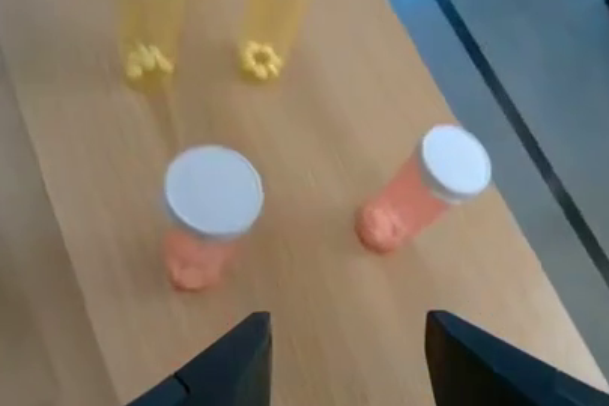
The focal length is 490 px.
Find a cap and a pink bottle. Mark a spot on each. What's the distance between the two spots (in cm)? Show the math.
Cap: pixel (212, 181), depth ≈ 13.1 cm
Pink bottle: pixel (442, 176), depth ≈ 15.8 cm
Difference in the image plane ≈ 6.9 cm
Depth difference = 15.8 − 13.1 = 2.7 cm
Straight-line distance = √(difference in the image plane² + depth difference²) = √(6.9² + 2.7²) = 7.4 cm
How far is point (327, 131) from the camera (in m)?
0.232
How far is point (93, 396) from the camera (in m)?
0.289
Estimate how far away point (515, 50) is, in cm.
189.8
